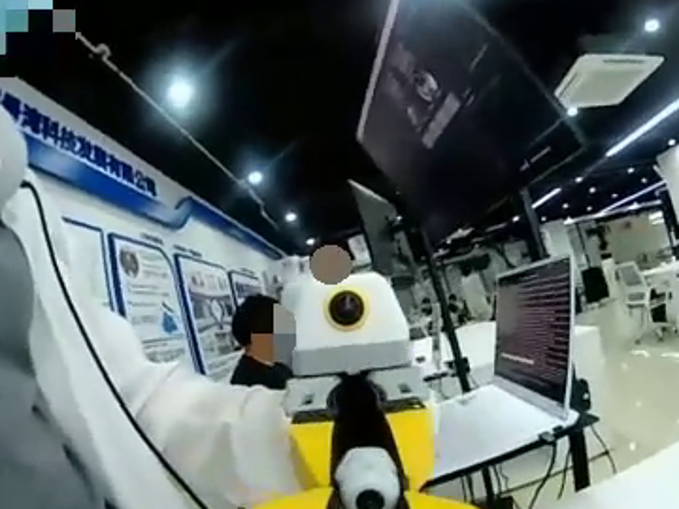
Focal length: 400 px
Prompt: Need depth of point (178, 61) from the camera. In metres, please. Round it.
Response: 2.3

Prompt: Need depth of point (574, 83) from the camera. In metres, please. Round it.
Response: 2.5

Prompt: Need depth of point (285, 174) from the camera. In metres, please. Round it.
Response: 4.1

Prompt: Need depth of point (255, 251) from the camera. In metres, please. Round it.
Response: 4.3

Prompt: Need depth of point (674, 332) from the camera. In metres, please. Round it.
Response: 3.1

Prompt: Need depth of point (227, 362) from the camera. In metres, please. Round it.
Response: 2.7

